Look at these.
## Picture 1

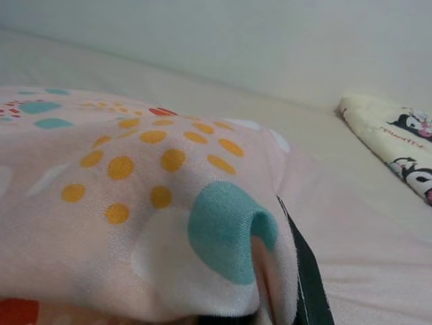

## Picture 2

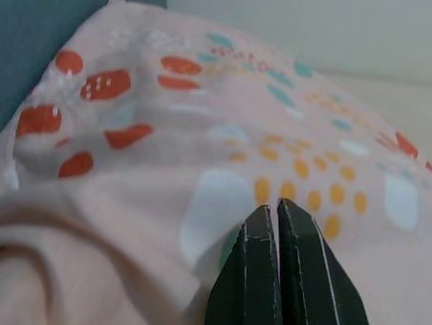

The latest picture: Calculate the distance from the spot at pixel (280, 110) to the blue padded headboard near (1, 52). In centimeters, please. 16.0
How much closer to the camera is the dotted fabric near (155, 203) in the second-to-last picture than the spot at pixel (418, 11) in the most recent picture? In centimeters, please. 80.2
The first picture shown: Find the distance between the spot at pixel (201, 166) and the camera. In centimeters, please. 6.3
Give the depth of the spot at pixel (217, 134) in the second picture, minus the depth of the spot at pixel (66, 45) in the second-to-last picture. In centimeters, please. -70.8
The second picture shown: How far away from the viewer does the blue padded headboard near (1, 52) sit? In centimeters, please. 21.5
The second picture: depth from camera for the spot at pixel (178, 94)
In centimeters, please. 21.7
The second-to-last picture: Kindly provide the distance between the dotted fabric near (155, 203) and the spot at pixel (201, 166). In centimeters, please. 1.4
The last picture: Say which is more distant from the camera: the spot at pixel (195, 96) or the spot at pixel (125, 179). spot at pixel (195, 96)
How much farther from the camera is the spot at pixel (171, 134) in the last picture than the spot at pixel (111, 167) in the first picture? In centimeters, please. 8.9
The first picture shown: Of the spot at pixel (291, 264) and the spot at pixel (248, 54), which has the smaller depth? spot at pixel (291, 264)
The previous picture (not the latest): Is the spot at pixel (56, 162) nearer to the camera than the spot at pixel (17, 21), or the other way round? spot at pixel (56, 162)
